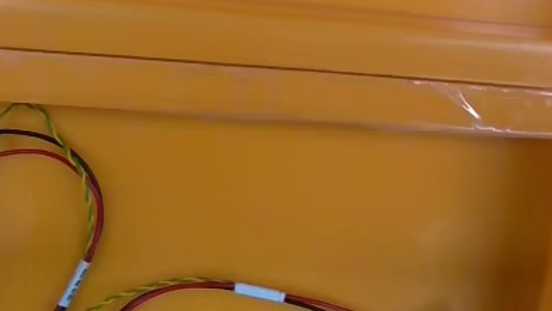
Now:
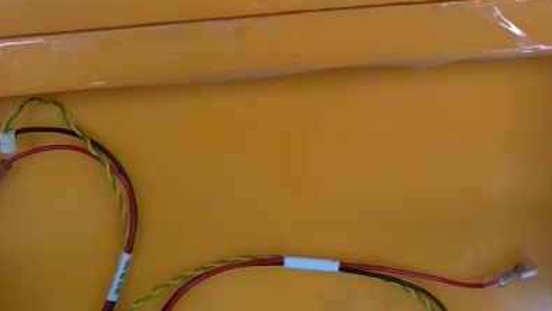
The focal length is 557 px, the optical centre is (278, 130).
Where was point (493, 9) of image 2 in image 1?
[457, 92]
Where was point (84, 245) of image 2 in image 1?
[45, 249]
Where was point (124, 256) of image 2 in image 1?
[82, 264]
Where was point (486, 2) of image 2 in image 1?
[453, 85]
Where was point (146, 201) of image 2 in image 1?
[113, 215]
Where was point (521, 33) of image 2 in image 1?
[477, 115]
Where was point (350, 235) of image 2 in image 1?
[298, 269]
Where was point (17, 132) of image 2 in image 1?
[0, 132]
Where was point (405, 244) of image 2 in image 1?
[346, 283]
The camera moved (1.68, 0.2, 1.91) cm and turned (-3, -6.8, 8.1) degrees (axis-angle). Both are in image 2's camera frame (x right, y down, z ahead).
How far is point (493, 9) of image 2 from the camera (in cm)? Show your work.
In image 1: (457, 92)
Lens distortion: small
With the camera's turn undone = (457, 92) rotated by (3, 6.8, -8.1) degrees = (525, 29)
Disparity in x = 525 - 493 = 32 px
Pixels from centre = 525 - 278 = 247 px
Depth = (focal length * move right - pixels from centre * move ahead) / disparity = (557 * 1.68 - 247 * 1.91) / 32 = (935.76 - 471.77) / 32 = 463.99 / 32 = 14.5 cm
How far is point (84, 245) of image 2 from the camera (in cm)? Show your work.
In image 1: (45, 249)
Lens distortion: small
With the camera's turn undone = (45, 249) rotated by (3, 6.8, -8.1) degrees = (137, 240)
Disparity in x = 137 - 84 = 53 px
Pixels from centre = 137 - 278 = -141 px
Depth = (focal length * move right - pixels from centre * move ahead) / disparity = (557 * 1.68 - (-141) * 1.91) / 53 = (935.76 - (-269.31)) / 53 = 1205.07 / 53 = 22.7 cm
